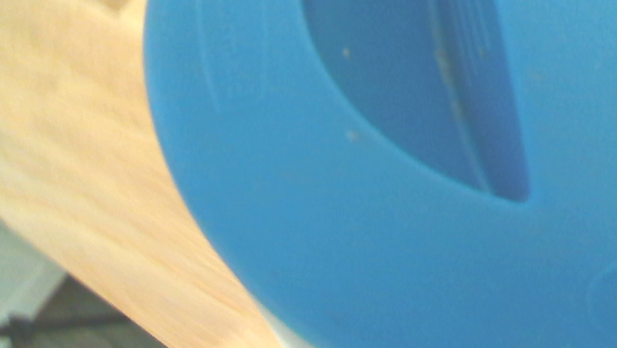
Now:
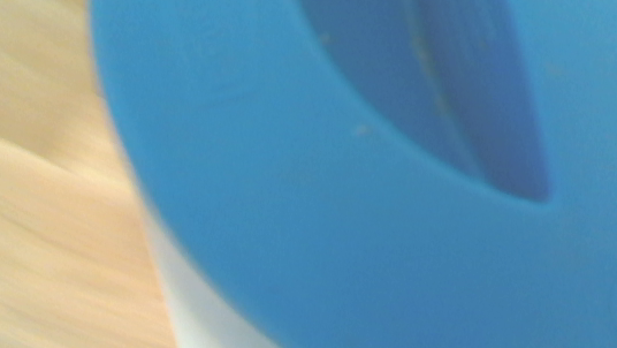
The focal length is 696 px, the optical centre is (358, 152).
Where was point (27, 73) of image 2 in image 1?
out of view
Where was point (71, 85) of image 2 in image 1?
out of view
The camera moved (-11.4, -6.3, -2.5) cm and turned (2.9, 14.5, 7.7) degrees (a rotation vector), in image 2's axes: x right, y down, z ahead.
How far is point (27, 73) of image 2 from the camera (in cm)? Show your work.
Same point in image 1: out of view, so can't triangulate
Estimated depth ≈ 44.4 cm
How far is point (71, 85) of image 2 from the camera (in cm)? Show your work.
Same point in image 1: out of view, so can't triangulate
Estimated depth ≈ 44.4 cm
